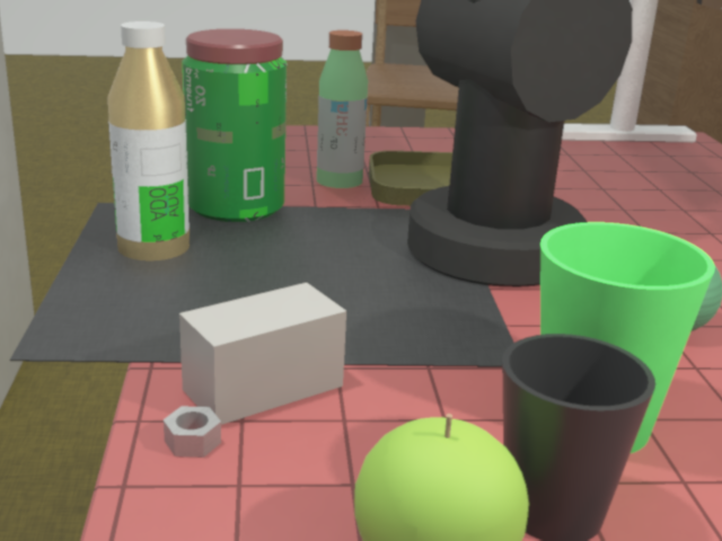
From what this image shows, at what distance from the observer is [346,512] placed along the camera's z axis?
16.64 inches

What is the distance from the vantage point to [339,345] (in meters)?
0.508

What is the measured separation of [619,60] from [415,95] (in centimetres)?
181.2

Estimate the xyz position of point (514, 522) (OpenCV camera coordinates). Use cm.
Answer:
(6.1, 9.9, 35.8)

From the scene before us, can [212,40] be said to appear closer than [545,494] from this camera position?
No

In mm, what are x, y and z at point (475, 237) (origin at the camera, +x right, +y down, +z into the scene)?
(81, -24, 647)

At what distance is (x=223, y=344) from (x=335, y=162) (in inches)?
15.58

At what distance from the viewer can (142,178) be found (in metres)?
0.640

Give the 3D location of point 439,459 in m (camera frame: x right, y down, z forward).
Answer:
(0.031, 0.074, 0.356)

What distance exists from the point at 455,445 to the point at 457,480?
0.054 ft

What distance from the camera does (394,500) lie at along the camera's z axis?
353mm

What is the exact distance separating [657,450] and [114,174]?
0.411 metres

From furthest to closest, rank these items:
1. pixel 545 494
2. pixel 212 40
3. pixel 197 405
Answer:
pixel 212 40, pixel 197 405, pixel 545 494

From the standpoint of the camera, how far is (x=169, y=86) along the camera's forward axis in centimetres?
62.9

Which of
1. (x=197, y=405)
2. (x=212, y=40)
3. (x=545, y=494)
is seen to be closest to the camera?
(x=545, y=494)

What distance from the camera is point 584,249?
1.631 ft

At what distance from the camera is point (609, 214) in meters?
0.808

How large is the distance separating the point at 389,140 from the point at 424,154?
0.101 metres

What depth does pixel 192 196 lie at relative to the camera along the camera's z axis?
746 millimetres

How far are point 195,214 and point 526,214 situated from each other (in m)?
0.277

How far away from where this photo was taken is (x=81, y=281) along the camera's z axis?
2.065 ft
